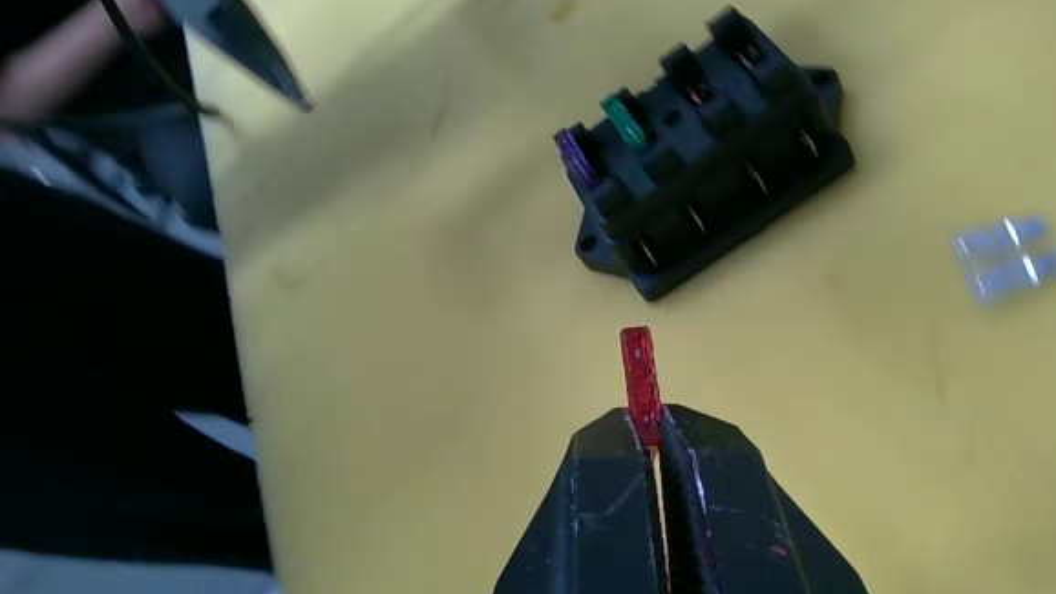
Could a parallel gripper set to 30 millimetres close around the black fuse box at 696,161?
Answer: nope
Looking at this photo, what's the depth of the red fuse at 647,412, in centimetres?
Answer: 9.8 centimetres
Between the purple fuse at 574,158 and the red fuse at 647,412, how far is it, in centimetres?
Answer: 11.1 centimetres
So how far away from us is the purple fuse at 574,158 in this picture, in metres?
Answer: 0.190 metres
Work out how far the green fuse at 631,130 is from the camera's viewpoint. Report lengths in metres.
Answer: 0.182 metres
